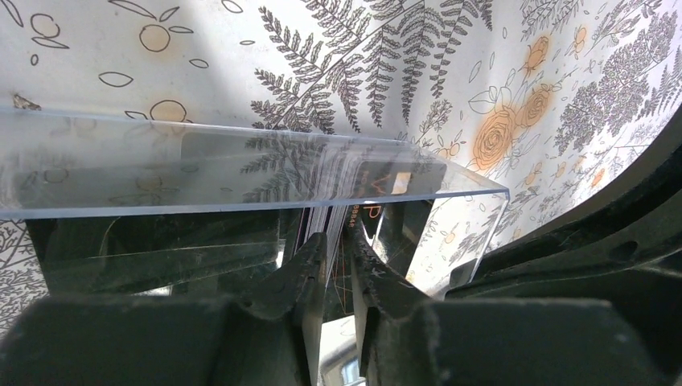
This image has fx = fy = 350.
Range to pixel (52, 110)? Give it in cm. 10.2
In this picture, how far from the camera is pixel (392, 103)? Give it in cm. 16.9
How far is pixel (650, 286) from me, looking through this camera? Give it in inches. 4.2
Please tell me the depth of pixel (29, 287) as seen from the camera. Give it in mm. 120
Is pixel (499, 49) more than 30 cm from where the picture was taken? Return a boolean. False
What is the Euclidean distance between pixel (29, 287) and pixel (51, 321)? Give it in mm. 122
